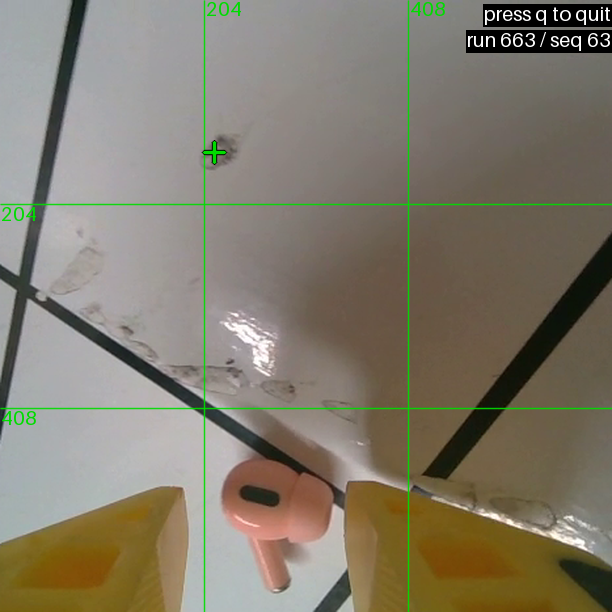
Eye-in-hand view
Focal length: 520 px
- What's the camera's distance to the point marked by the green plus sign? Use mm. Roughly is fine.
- 93 mm
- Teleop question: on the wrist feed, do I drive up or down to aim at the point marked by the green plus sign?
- up
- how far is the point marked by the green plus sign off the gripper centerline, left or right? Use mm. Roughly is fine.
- left by 9 mm
